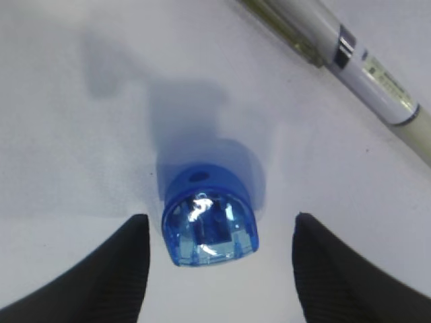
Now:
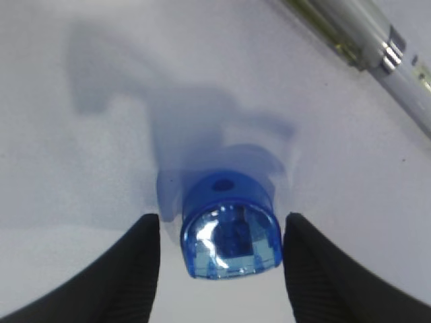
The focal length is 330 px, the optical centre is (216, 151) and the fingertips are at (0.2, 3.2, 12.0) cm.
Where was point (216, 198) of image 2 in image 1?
[192, 187]
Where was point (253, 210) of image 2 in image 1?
[228, 199]
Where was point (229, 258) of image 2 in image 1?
[210, 245]
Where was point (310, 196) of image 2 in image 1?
[289, 193]
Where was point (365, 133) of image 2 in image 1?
[330, 126]
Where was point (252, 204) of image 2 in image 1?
[227, 193]
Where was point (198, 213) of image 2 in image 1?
[176, 202]
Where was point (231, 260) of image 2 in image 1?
[212, 247]
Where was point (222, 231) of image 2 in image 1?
[201, 220]
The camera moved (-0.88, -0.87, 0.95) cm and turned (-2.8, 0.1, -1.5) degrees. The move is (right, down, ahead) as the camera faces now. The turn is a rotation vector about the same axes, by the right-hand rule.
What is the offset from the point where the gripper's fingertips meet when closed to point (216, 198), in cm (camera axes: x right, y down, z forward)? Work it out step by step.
Match in image 1: (192, 187)
Lens distortion: small
With the camera's turn undone = (192, 187) rotated by (2.8, -0.1, 1.5) degrees = (191, 170)
Parallax in y = 170 − 198 = -28 px
Pixels from centre = 170 − 151 = 19 px
Depth = (focal length × move down − pixels from centre × move ahead) / parallax = (330 × (-0.87) − 19 × 0.95) / (-28) = (-287.1 − 18.05) / (-28) = -305.15 / (-28) = 10.9 cm
Right of the camera = (x − centre x) × depth / focal length = (216 − 216) × 10.9 / 330 = 0.0 cm
Down from the camera = (y − centre y) × depth / focal length = (198 − 151) × 10.9 / 330 = 1.6 cm
Offset = (right, down, depth) − fingertips = (0.0, 1.6, 10.9) − (0.2, 3.2, 12.0) = (-0.2, -1.6, -1.1) cm
If I closed now, would that point be between the fingertips? no
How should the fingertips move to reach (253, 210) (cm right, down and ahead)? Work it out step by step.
Match in image 1: (228, 199)
Lens distortion: small
With the camera's turn undone = (228, 199) rotated by (2.8, -0.1, 1.5) degrees = (226, 183)
Parallax in x = 226 − 253 = -27 px
Pixels from centre = 226 − 216 = 10 px
Depth = (focal length × move right − pixels from centre × move ahead) / parallax = (330 × (-0.88) − 10 × 0.95) / (-27) = (-290.4 − 9.5) / (-27) = -299.9 / (-27) = 11.1 cm
Right of the camera = (x − centre x) × depth / focal length = (253 − 216) × 11.1 / 330 = 1.2 cm
Down from the camera = (y − centre y) × depth / focal length = (210 − 151) × 11.1 / 330 = 2.0 cm
Offset = (right, down, depth) − fingertips = (1.2, 2.0, 11.1) − (0.2, 3.2, 12.0) = (1.0, -1.2, -0.9) cm
If I closed now, would that point be between the fingertips? maybe
